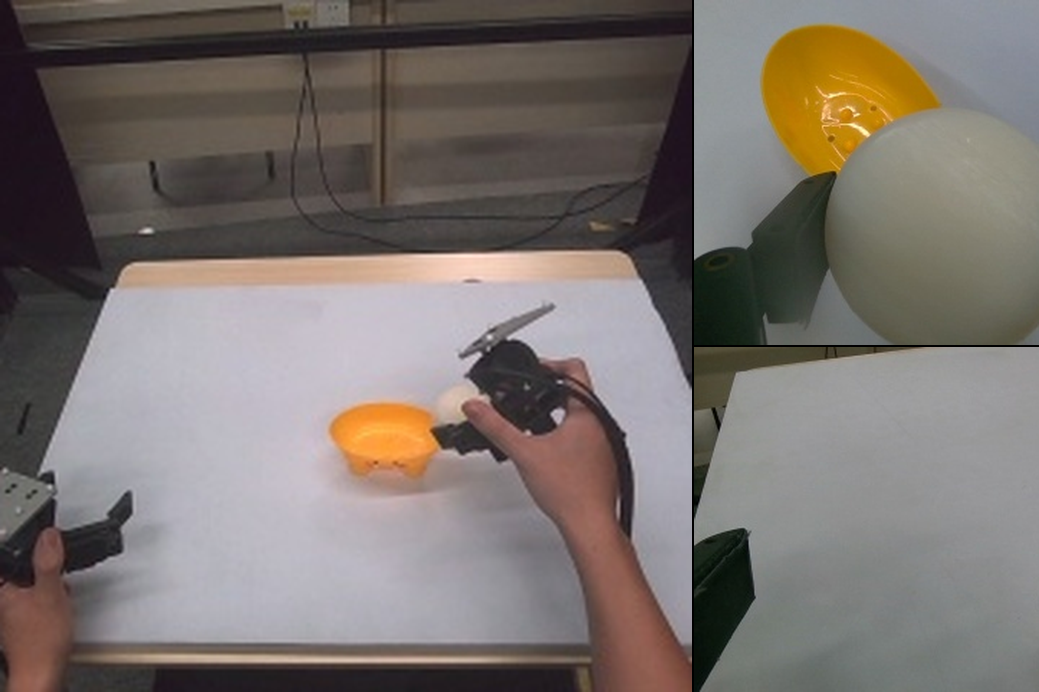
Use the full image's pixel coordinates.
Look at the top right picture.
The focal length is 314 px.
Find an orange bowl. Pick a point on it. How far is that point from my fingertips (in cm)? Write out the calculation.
Where the fingertips would meet: at (939, 190), depth ~ 11.2 cm
Orange bowl: at (832, 108), depth ~ 18.9 cm
Ahead = object depth - fingertip depth = 18.9 - 11.2 = 7.7 cm
Right of the fingertips ~ -5.8 cm
Down from the fingertips ~ -4.5 cm
Straight-line distance = sqrt(ahead**2 + right**2 + down**2) = sqrt(7.7**2 + (-5.8)**2 + (-4.5)**2) = 10.6 cm
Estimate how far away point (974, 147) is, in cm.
7.7
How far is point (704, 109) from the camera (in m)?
0.231
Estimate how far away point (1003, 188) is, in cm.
7.5
